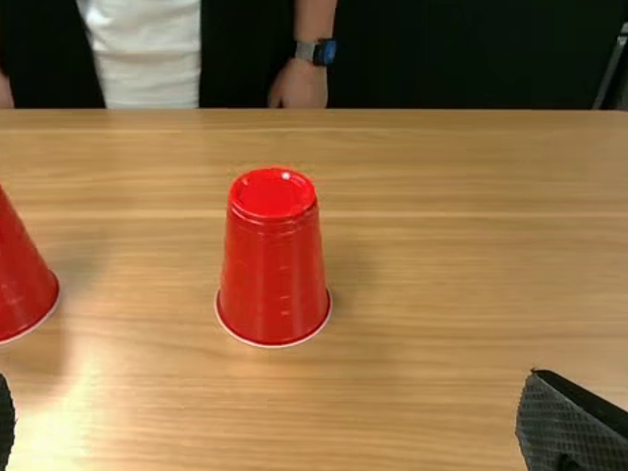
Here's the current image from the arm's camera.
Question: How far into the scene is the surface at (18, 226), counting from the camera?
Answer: approximately 387 mm

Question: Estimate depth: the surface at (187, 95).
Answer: approximately 721 mm

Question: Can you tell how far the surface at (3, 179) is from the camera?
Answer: approximately 566 mm

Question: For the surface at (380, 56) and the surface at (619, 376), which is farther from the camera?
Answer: the surface at (380, 56)

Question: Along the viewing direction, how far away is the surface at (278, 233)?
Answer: approximately 357 mm

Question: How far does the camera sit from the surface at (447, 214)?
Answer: approximately 548 mm

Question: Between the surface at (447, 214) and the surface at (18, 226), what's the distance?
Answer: approximately 396 mm

